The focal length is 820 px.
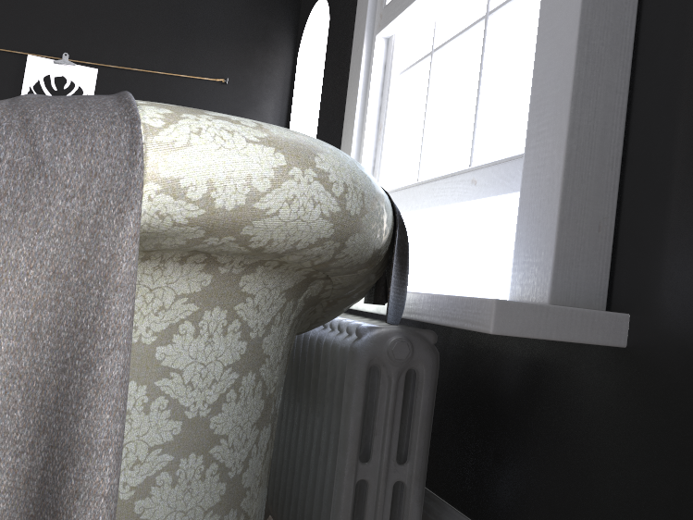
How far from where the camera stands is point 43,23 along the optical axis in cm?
506

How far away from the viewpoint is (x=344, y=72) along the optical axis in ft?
13.5

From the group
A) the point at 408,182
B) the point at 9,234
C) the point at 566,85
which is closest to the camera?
the point at 9,234

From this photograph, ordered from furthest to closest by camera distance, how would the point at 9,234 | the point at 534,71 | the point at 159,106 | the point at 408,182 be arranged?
the point at 408,182 → the point at 534,71 → the point at 159,106 → the point at 9,234

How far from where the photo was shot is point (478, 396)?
220cm

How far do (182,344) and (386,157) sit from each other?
6.52ft

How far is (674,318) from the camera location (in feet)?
4.80

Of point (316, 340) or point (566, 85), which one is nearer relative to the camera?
point (566, 85)

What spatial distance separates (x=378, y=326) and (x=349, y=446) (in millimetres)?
309

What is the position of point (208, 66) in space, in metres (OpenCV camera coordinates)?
(-0.88, -1.24, 5.33)

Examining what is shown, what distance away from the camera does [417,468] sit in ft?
6.83

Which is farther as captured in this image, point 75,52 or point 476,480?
point 75,52

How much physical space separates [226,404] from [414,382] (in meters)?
0.90

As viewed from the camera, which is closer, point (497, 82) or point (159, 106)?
point (159, 106)

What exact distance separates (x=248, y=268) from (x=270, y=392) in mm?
320

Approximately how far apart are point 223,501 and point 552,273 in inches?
30.3

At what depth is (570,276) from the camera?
64.7 inches

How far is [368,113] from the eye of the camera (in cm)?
321

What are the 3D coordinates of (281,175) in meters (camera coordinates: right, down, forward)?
(-0.09, -0.12, 1.14)

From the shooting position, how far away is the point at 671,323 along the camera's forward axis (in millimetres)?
1471

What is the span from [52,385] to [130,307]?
0.13 metres

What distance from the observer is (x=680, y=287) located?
1459 millimetres

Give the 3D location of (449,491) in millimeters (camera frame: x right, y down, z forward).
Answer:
(292, 660, 2312)
